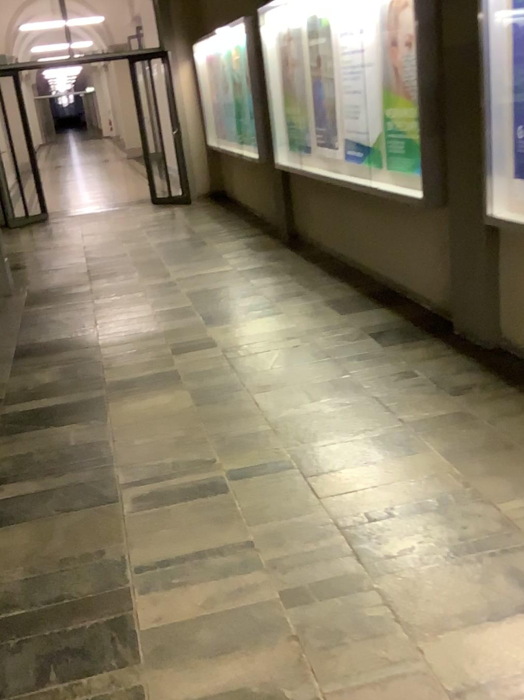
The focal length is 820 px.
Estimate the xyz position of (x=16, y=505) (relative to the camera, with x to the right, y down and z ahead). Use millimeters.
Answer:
(-1042, 659, 3479)

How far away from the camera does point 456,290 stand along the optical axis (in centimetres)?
483

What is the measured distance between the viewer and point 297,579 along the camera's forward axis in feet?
8.84

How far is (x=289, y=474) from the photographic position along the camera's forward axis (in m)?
3.47

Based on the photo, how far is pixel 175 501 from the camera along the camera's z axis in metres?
3.35

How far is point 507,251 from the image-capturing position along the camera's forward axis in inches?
175

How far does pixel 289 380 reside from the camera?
457 cm

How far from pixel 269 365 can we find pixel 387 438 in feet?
4.31

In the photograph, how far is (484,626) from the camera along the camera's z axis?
92.1 inches

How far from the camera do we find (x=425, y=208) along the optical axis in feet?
16.4

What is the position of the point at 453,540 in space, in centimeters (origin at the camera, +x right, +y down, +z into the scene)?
(66, 66, 281)

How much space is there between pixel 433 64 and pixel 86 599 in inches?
136

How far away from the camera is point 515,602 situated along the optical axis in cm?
243

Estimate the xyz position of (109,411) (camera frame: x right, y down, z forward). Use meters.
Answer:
(-0.82, 0.33, 4.42)

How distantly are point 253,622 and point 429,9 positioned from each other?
3.56 m
